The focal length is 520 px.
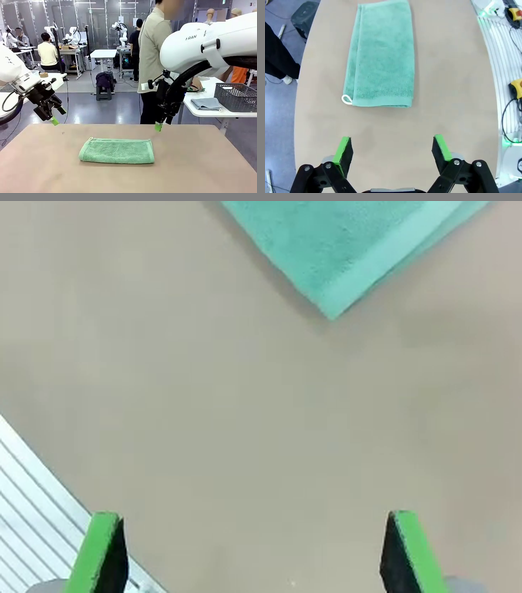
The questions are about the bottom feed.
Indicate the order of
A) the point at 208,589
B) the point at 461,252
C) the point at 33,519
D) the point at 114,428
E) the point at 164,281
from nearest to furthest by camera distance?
the point at 461,252 → the point at 164,281 → the point at 114,428 → the point at 208,589 → the point at 33,519

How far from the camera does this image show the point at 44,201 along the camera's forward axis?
1.141 ft

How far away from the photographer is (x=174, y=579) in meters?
0.43

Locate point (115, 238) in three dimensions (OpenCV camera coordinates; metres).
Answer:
(-0.105, -0.115, 0.351)

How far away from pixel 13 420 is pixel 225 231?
23.8cm

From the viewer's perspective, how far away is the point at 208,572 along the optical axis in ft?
1.38

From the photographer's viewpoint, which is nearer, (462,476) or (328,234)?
(328,234)

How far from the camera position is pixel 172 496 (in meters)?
0.41

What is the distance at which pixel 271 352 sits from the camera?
0.36 meters

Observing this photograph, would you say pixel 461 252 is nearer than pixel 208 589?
Yes

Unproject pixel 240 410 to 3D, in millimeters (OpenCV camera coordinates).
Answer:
(-15, 9, 377)

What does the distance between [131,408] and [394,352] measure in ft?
0.66

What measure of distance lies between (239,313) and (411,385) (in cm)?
13.3

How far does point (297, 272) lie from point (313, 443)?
4.94 inches

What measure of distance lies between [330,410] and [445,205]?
16.6cm

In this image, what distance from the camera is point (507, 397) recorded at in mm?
351

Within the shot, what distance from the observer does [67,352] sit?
1.247ft

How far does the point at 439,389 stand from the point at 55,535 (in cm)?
49.1

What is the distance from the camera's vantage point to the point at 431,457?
1.217ft

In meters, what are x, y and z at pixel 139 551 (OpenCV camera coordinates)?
(-0.104, 0.134, 0.424)

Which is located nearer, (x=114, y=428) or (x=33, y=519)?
(x=114, y=428)

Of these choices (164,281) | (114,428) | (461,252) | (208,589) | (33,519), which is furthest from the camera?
(33,519)

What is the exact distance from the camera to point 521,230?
0.32 metres
